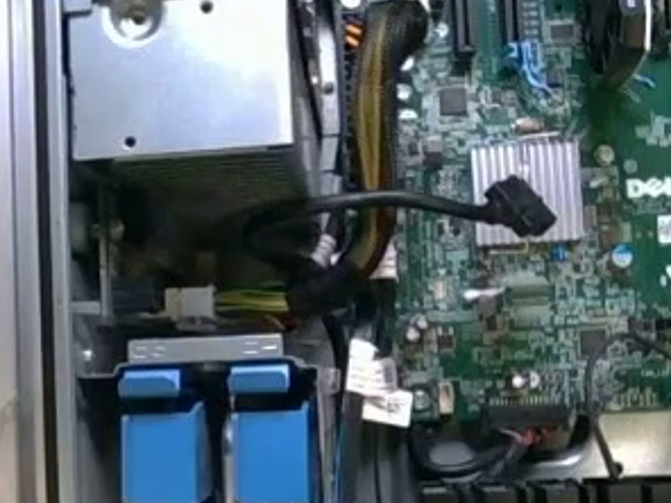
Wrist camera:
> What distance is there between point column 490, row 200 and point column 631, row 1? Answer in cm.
8.5 cm.
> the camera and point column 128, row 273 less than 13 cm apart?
Nope.
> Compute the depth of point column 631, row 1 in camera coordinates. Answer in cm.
32.6 cm.
